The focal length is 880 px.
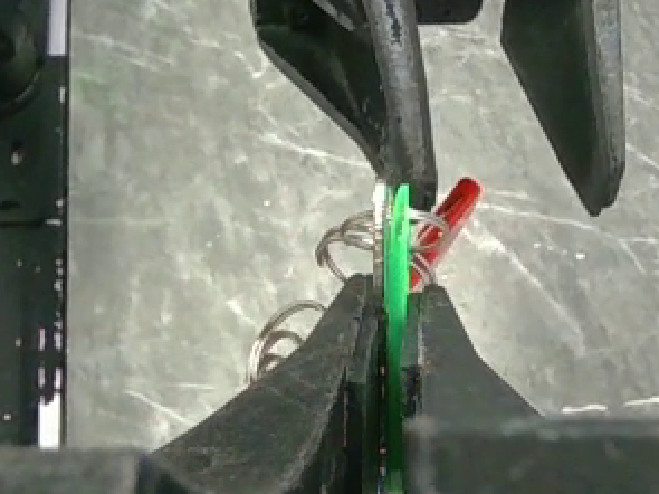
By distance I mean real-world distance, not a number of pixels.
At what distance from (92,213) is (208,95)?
4.26 inches

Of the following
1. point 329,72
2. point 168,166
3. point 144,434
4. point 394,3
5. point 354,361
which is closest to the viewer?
point 354,361

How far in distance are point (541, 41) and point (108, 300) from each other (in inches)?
15.12

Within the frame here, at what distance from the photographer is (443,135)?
59.9 centimetres

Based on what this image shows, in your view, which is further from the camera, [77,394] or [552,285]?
[552,285]

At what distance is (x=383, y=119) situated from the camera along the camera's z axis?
0.171 m

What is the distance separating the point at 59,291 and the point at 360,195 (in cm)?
19.0

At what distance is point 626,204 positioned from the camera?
1.962 feet

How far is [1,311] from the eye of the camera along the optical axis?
517 mm

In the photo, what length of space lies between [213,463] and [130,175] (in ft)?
1.630

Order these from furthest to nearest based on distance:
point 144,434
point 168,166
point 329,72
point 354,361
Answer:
point 168,166
point 144,434
point 329,72
point 354,361

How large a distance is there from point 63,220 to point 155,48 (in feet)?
0.435

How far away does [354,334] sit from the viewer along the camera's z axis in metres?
0.117

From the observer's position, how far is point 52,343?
1.689 ft

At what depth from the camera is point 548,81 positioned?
193 mm

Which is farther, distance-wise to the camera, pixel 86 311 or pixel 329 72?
pixel 86 311

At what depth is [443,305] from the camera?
130 mm

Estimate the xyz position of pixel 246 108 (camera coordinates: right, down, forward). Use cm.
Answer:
(-5.4, -9.2, 58.6)

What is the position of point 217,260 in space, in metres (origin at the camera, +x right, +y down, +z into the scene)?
(-0.066, 0.007, 0.546)

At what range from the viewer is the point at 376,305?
0.434 ft

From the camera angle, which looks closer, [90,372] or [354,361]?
[354,361]

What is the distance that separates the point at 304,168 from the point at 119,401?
0.181 m

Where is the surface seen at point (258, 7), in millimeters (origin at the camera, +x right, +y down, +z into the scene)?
(-17, -58, 214)
